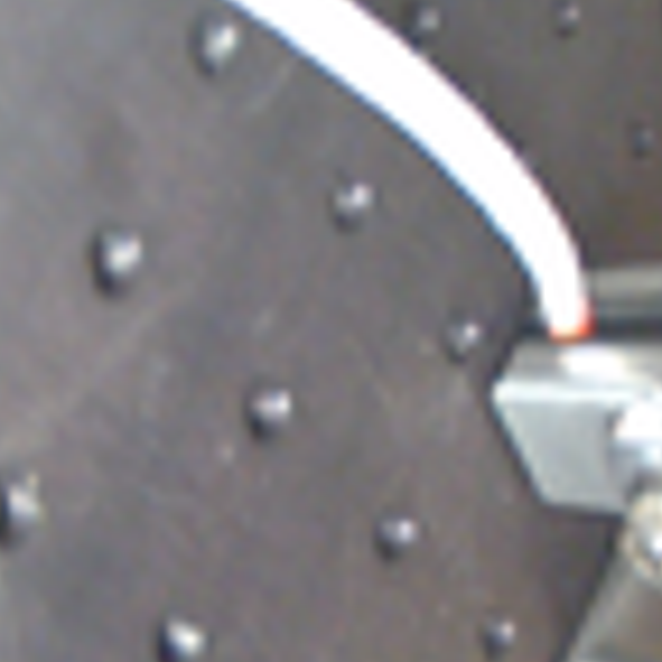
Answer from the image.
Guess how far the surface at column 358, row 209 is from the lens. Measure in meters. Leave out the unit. 0.134
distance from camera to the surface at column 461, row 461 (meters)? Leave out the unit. 0.142
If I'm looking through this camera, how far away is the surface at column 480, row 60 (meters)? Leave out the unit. 0.148
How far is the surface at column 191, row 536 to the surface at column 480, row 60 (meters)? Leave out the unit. 0.071
